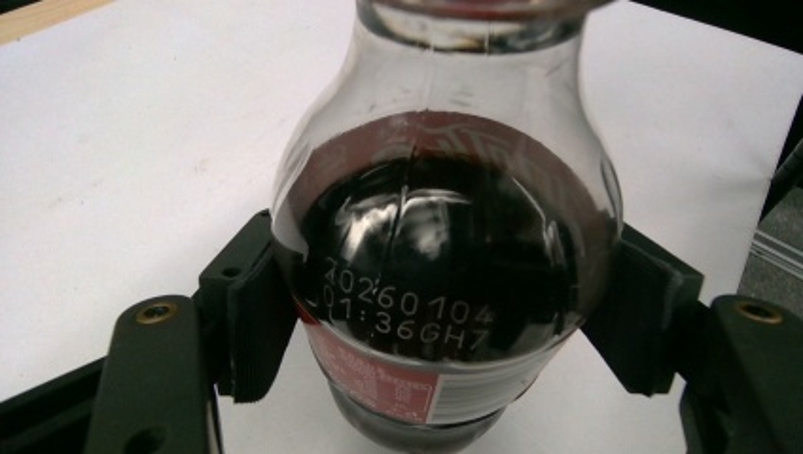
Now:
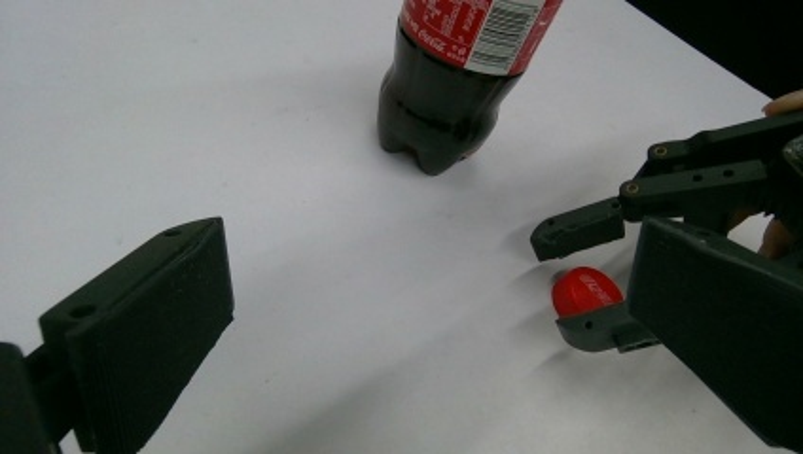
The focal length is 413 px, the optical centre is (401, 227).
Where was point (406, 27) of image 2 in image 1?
moved
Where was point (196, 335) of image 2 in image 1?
on the gripper
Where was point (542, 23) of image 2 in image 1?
moved
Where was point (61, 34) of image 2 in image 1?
out of view
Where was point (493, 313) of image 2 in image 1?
hidden
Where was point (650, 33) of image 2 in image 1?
out of view
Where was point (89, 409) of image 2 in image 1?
on the gripper
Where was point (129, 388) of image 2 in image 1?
on the gripper
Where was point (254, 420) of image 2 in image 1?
out of view
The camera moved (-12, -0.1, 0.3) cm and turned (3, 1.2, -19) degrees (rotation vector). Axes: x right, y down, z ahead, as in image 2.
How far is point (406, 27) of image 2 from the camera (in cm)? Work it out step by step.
In image 1: it moved, so can't triangulate
Estimated depth ≈ 17.1 cm
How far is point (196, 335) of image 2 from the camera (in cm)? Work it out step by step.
In image 1: it moves with the camera, so can't triangulate
Estimated depth ≈ 8.0 cm
